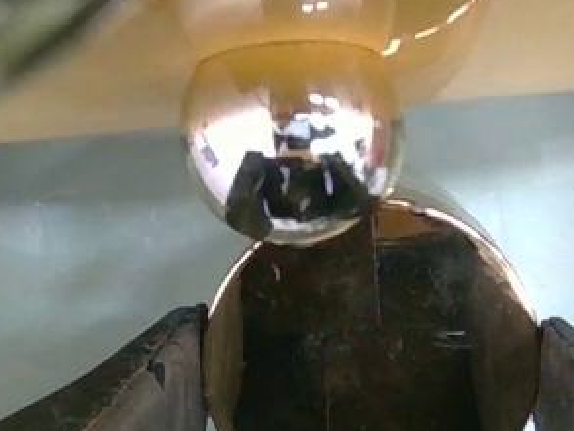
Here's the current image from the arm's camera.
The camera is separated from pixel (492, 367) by 13 cm.
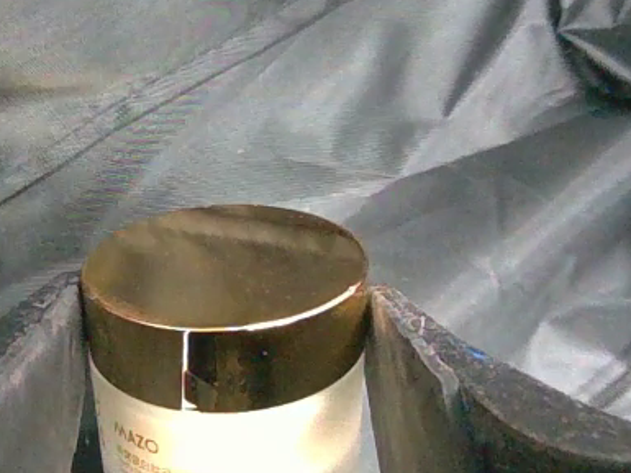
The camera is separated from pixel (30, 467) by 9 cm.
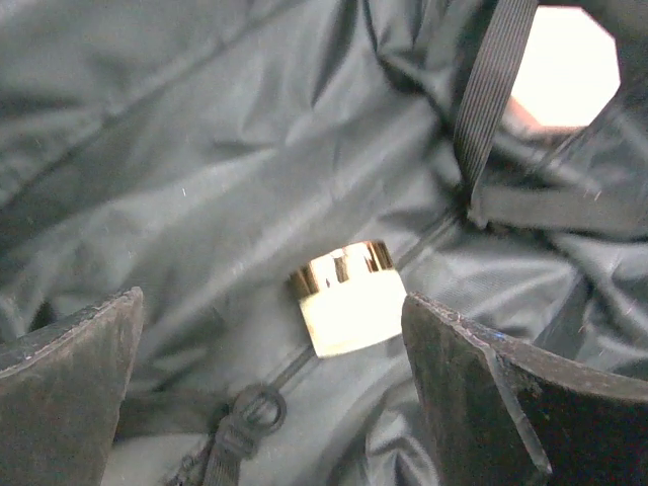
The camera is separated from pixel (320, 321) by 23 cm.
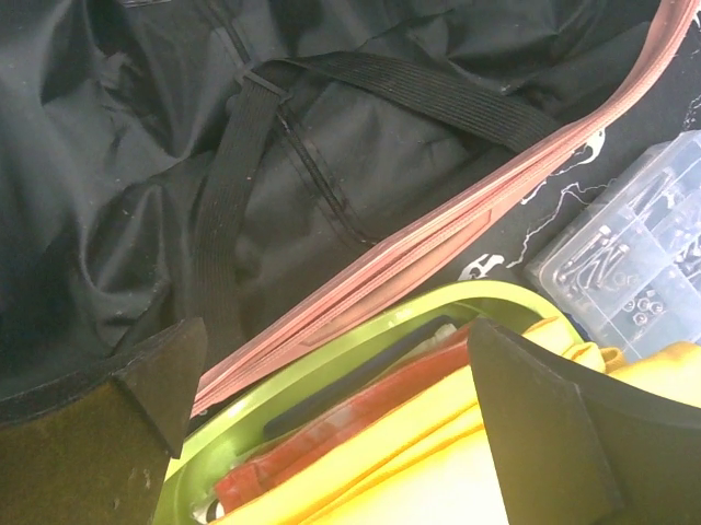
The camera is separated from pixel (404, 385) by 26 cm.
